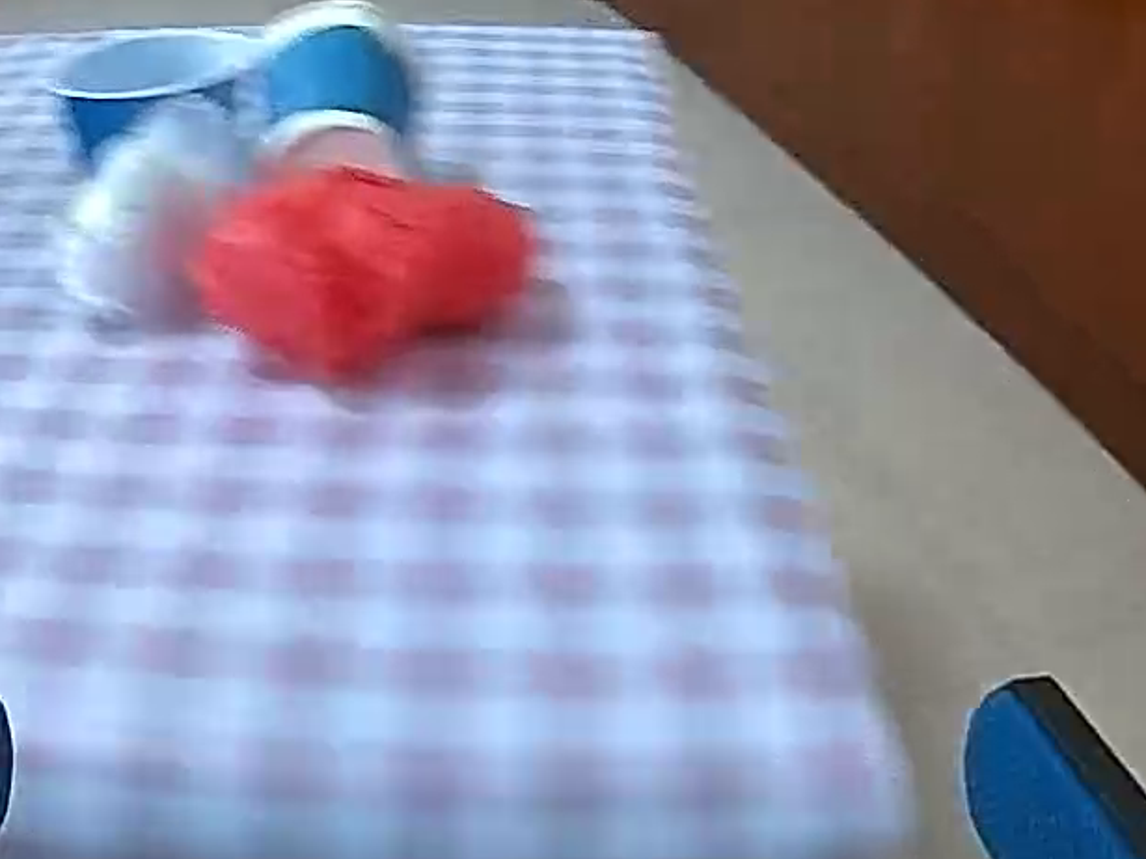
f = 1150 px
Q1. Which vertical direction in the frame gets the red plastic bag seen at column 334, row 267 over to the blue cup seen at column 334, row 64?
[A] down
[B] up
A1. [B]

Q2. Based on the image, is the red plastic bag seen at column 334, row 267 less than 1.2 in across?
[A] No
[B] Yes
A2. [A]

